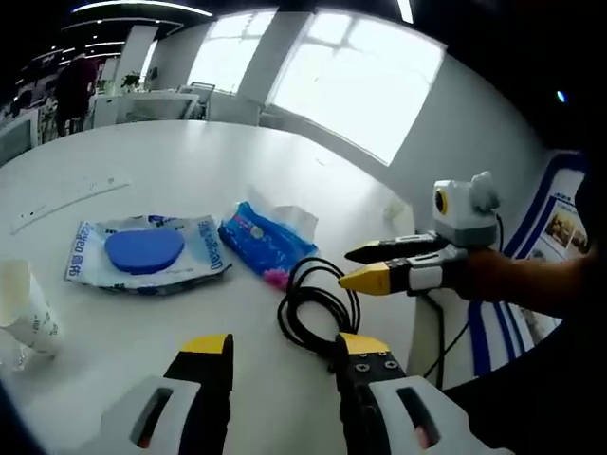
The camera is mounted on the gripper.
**the depth at the spot at (260, 215)?
Options: 20.7 inches | 6.8 inches | 11.9 inches | 3.9 inches**
11.9 inches

**Please tell me the depth of the spot at (401, 105) as seen from the camera.
Options: 93.1 inches | 60.4 inches**
60.4 inches

**What's the z-distance of the spot at (235, 403) from the camera?
Options: 5.5 inches | 8.2 inches | 12.4 inches | 18.6 inches**
5.5 inches

**Work out how far the spot at (129, 287) is from the camera's viewpoint.
Options: 30.3 inches | 6.4 inches | 10.7 inches | 18.0 inches**
6.4 inches

**how far apart the spot at (178, 152) and the spot at (314, 121)
Options: 265.8 inches | 150.8 inches | 85.5 inches | 48.5 inches**
85.5 inches

**Identify the one closer to the camera: the spot at (376, 116) or the spot at (314, 121).
Options: the spot at (314, 121) | the spot at (376, 116)**
the spot at (376, 116)

**please estimate depth for the spot at (178, 152)
Options: 18.1 inches | 29.9 inches**
18.1 inches

**What's the as-the-crow-flies distance from the spot at (129, 287) to the spot at (376, 116)?
Options: 30.7 inches | 164.0 inches | 53.6 inches | 93.8 inches**
93.8 inches

